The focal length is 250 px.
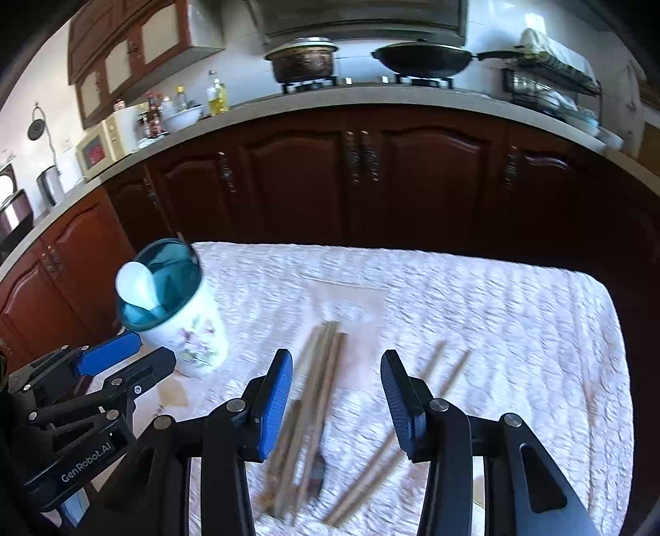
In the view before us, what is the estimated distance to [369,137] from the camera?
56.1 cm

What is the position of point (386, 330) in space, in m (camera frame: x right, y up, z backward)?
(0.065, -0.045, -0.299)

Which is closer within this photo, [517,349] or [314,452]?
[314,452]

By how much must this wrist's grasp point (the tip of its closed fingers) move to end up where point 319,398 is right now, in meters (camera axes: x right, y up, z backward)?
(-0.015, -0.074, -0.122)

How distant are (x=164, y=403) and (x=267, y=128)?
0.681 m

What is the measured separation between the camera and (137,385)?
101 mm

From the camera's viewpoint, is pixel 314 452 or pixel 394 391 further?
pixel 314 452

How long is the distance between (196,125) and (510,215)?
38.73 inches

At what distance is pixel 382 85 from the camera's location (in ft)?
1.597

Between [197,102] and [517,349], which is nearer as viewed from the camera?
[517,349]

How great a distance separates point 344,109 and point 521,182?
525 mm

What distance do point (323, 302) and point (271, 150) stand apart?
0.538 m

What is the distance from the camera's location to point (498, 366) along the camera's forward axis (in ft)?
0.795

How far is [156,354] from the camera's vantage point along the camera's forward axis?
12.5 centimetres

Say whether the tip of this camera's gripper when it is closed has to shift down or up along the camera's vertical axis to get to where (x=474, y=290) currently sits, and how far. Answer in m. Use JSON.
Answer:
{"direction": "up", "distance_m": 0.040}

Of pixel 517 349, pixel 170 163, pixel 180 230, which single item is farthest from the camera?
pixel 180 230

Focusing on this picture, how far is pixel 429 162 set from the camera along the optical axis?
0.572m

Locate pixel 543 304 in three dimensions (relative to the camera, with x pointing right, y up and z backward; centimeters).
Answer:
(28.3, -1.4, -25.4)

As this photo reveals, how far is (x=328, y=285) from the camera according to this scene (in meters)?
0.337

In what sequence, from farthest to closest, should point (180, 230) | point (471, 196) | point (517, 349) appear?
1. point (180, 230)
2. point (471, 196)
3. point (517, 349)

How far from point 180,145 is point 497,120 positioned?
0.944 m

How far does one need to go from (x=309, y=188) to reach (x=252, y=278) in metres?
0.443

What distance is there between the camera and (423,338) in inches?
11.32

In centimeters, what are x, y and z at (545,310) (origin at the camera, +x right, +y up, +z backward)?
(28.3, -2.3, -25.1)

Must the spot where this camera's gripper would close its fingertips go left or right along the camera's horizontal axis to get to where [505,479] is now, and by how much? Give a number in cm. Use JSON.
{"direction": "right", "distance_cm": 4.7}

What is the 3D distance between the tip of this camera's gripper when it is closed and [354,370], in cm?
15.2

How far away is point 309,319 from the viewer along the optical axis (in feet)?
1.072
